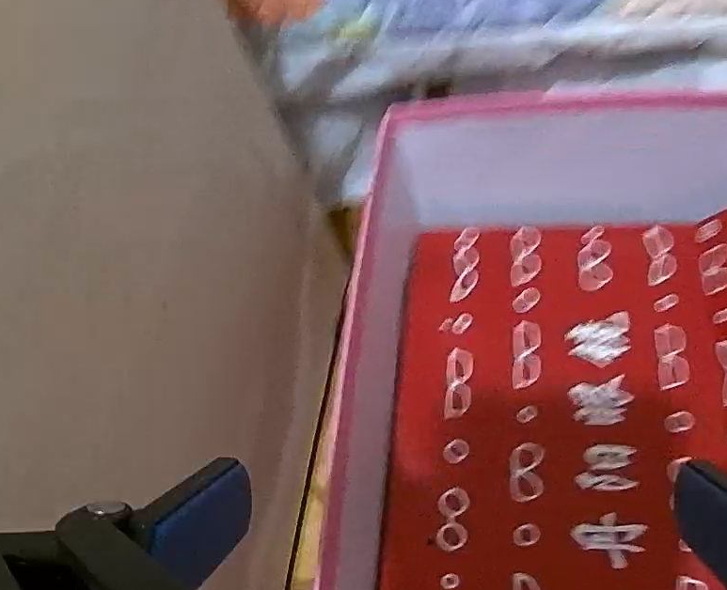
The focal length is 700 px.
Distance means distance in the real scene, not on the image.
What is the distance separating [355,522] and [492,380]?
0.336ft

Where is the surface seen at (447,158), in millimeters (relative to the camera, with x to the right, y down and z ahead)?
(44, -74, 373)

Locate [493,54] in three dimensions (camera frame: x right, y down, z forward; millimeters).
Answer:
(67, -131, 361)

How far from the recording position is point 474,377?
0.34 metres

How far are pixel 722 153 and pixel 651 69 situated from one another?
0.08 metres

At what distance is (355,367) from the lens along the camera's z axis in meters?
0.31

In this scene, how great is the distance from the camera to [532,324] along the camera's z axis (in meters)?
0.35

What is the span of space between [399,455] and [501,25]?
229mm

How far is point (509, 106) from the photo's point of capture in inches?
13.54

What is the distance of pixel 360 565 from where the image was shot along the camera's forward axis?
10.84 inches

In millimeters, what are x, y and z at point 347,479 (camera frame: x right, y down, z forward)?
(-7, 75, 279)

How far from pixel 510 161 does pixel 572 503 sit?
179 mm

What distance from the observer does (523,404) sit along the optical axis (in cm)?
32.7

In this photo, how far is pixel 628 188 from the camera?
35.6cm

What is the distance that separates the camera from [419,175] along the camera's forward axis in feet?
1.26

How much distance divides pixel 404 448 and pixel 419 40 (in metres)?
0.21

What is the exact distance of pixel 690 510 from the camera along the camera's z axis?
12.7 cm

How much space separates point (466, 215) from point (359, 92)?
9.2 cm
